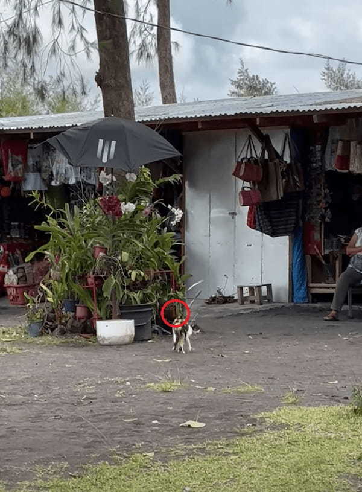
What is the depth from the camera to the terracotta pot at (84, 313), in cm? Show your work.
Edges: (75, 315), (91, 315)
Physical size across the line of sight ≈ 17.7 cm
Apparent size = 91 − 75 = 16 px
Focal length ≈ 1580 px
Distance from the camera = focal length × physical size ÷ apparent size = 1580 × 17.7 ÷ 16 = 1747.9 cm
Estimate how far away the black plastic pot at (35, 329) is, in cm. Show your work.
Edges: (34, 321), (34, 337)
Physical size across the line of sight ≈ 17.9 cm
Apparent size = 337 − 321 = 16 px
Distance from the camera = focal length × physical size ÷ apparent size = 1580 × 17.9 ÷ 16 = 1767.6 cm
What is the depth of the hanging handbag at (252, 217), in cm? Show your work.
Edges: (252, 205), (252, 229)
Physical size across the line of sight ≈ 35.1 cm
Apparent size = 229 − 205 = 24 px
Distance from the camera = focal length × physical size ÷ apparent size = 1580 × 35.1 ÷ 24 = 2310.8 cm
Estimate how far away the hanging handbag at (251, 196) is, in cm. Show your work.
Edges: (238, 196), (260, 196)
Physical size across the line of sight ≈ 30.6 cm
Apparent size = 260 − 238 = 22 px
Distance from the camera = focal length × physical size ÷ apparent size = 1580 × 30.6 ÷ 22 = 2197.6 cm
